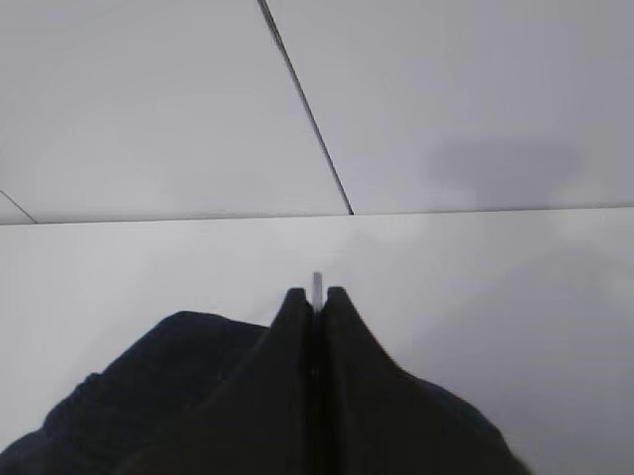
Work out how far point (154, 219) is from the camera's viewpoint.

0.556 m

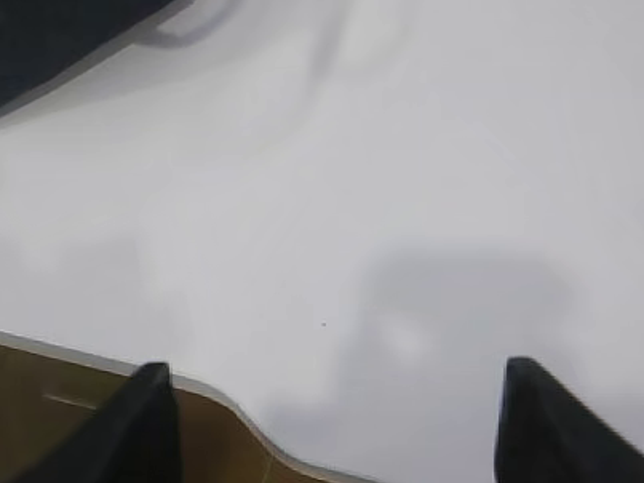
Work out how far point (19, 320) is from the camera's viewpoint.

0.405 m

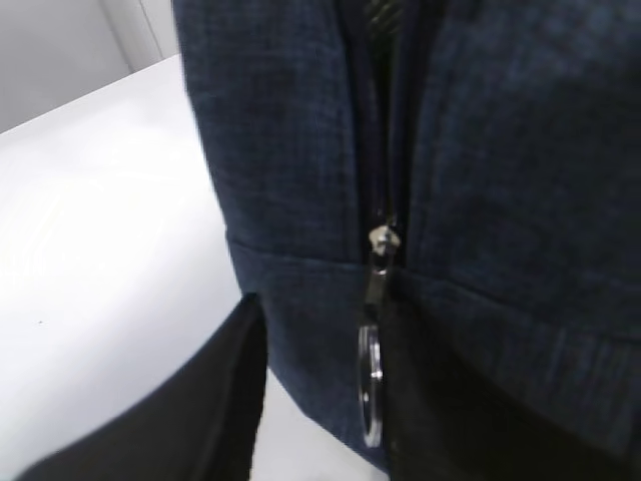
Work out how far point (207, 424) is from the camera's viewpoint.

0.069 m

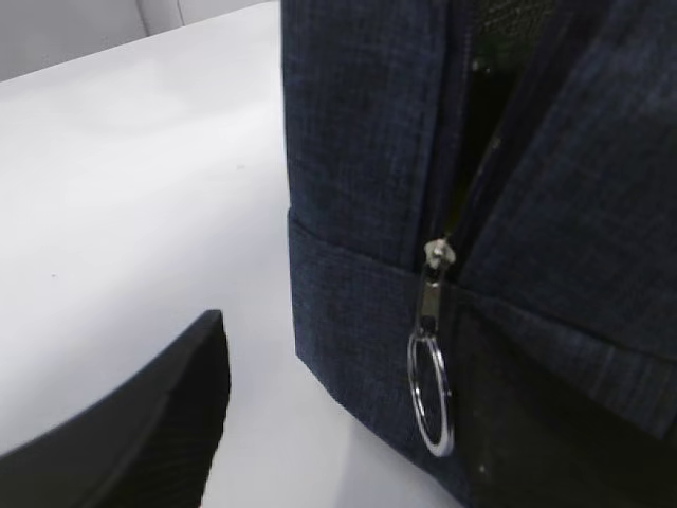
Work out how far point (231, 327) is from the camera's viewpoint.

0.262 m

